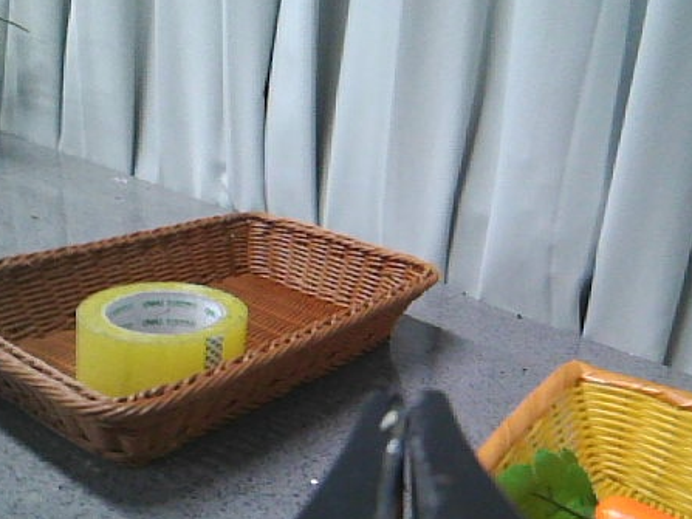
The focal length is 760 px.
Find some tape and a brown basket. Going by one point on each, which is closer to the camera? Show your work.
Tape: pixel (126, 338), depth ≈ 46.6 cm
Brown basket: pixel (325, 293), depth ≈ 69.8 cm
Comparison: 46.6 < 69.8
Closer: tape
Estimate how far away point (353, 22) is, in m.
0.804
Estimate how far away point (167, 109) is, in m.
1.009
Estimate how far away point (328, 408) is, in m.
0.538
